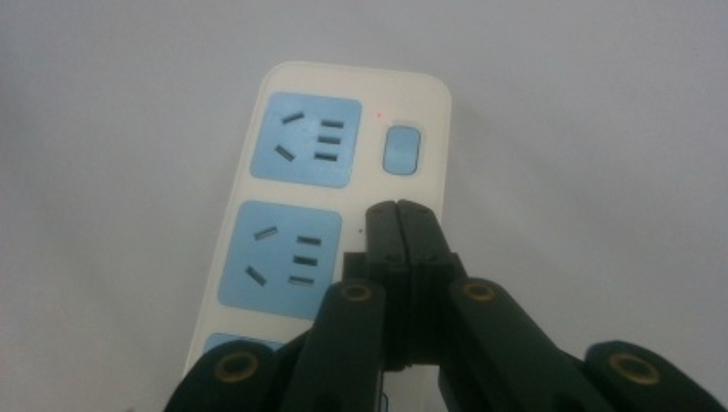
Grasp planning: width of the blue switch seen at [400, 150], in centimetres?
1.2 cm
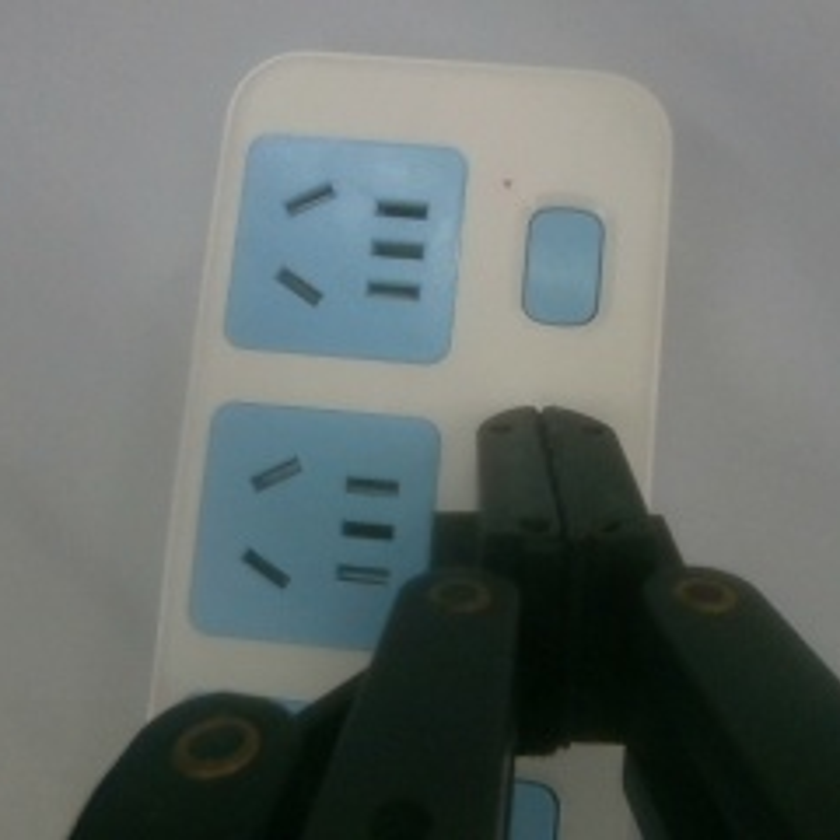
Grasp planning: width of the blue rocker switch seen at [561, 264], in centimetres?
1.1 cm
